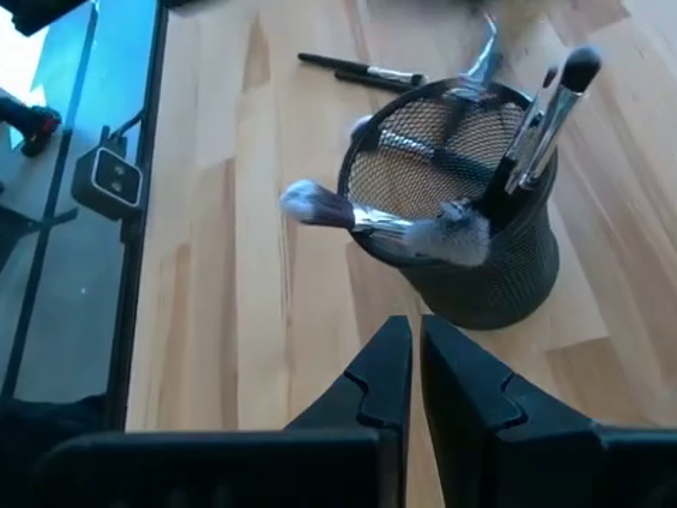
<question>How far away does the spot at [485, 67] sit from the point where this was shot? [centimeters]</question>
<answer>31.5 cm</answer>
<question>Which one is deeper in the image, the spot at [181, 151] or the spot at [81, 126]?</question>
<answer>The spot at [81, 126]</answer>
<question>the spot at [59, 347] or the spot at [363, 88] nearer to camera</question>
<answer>The spot at [363, 88]</answer>
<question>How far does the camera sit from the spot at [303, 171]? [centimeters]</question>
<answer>35.3 cm</answer>
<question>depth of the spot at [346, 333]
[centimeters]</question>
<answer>28.1 cm</answer>
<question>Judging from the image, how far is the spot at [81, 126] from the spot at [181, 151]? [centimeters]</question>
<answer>226.0 cm</answer>
